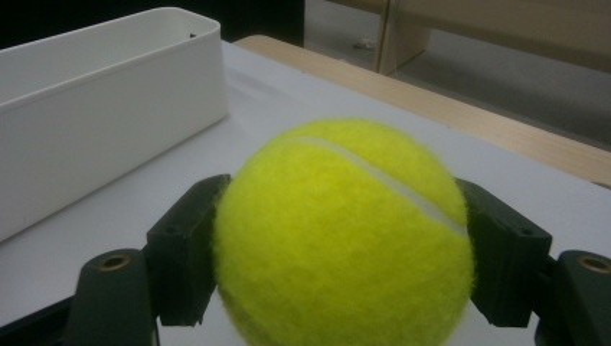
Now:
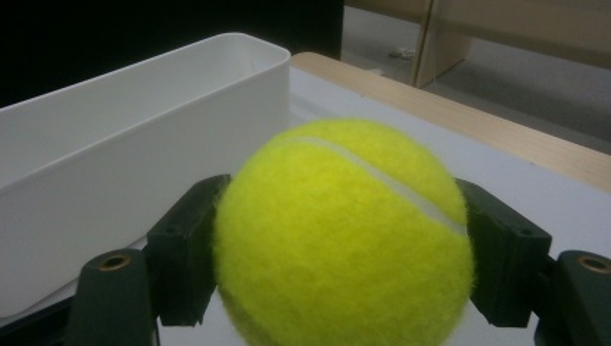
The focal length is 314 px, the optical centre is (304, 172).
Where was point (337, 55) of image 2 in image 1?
[300, 43]
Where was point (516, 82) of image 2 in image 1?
[472, 72]
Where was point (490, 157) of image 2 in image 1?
[412, 123]
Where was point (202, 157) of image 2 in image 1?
[134, 121]
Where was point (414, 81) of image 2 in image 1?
[377, 69]
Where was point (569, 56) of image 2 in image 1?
[514, 46]
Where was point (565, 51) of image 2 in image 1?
[511, 41]
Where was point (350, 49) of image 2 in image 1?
[314, 40]
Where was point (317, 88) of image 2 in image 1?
[261, 65]
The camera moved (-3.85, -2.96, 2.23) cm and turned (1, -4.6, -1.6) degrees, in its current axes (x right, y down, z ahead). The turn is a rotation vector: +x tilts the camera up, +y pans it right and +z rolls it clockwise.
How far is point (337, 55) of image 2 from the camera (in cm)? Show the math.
Same point in image 1: (300, 43)
Lens distortion: small
Corrected for the turn = (300, 43) rotated by (-1, 4.6, 1.6) degrees = (329, 49)
Parallax in x = 329 - 337 = -8 px, too small to triangulate
Estimated depth: about 146.0 cm
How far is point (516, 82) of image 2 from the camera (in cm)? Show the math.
Same point in image 1: (472, 72)
Lens distortion: small
Corrected for the turn = (472, 72) rotated by (-1, 4.6, 1.6) degrees = (508, 79)
Parallax in x = 508 - 516 = -8 px, too small to triangulate
Estimated depth: about 175.8 cm
